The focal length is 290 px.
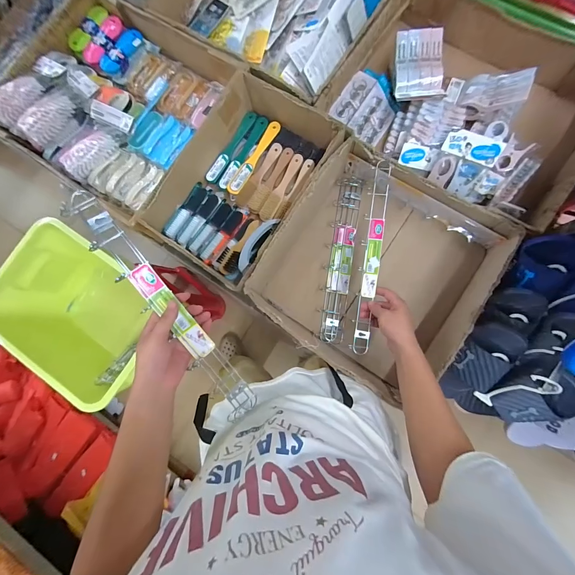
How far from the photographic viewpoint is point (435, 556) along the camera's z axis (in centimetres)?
23.7

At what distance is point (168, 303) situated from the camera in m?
0.455

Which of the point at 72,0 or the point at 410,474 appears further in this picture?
the point at 72,0

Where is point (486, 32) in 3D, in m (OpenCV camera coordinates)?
(0.507, -0.650, 0.738)

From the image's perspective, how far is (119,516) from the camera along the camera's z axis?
350mm

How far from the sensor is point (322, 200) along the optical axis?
752 millimetres

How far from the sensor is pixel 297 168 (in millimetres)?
758

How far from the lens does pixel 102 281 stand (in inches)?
45.03

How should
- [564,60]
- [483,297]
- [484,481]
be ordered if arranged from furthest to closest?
1. [564,60]
2. [483,297]
3. [484,481]

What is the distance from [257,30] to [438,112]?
1.756 feet

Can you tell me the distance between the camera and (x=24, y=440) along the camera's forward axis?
1.303 m

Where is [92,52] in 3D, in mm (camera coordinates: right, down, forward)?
(-561, -675, 829)

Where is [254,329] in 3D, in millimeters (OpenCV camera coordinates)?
(-175, 219, 1512)

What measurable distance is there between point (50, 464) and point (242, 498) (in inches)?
59.51

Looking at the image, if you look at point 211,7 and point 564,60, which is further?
point 211,7

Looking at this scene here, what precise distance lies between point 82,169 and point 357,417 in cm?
87.9

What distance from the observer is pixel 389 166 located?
641 millimetres

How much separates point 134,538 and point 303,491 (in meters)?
0.227

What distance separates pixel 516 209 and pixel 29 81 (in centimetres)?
121.2

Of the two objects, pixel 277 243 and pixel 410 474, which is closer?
pixel 410 474

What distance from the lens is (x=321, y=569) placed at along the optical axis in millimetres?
211

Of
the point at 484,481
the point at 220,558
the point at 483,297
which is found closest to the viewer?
the point at 220,558

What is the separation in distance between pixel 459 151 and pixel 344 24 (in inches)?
17.75
